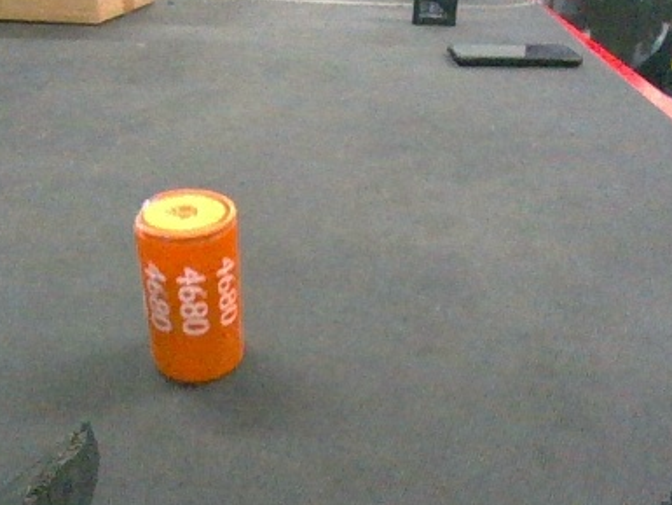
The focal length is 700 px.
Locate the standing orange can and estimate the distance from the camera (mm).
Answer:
[191,289], 306 mm

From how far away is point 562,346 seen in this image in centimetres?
37.5

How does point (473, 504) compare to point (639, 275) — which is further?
point (639, 275)

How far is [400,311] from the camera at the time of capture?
397mm

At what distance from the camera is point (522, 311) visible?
40.4 centimetres

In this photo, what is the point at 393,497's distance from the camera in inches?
10.91

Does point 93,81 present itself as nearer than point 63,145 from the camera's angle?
No

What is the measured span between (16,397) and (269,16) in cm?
106.8

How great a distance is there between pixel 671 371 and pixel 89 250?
0.35m

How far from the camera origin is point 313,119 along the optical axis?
0.73 m

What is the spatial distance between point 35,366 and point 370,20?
106.8cm

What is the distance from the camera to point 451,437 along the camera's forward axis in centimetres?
30.9

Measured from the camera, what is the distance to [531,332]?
386mm

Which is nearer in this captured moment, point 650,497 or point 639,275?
point 650,497

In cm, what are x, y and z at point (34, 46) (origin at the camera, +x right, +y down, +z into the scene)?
(-42.8, -29.2, 99.1)

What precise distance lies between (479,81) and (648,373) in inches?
23.89

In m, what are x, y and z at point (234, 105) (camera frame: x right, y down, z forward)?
(-0.110, -0.158, 0.765)

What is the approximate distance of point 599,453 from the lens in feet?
1.00
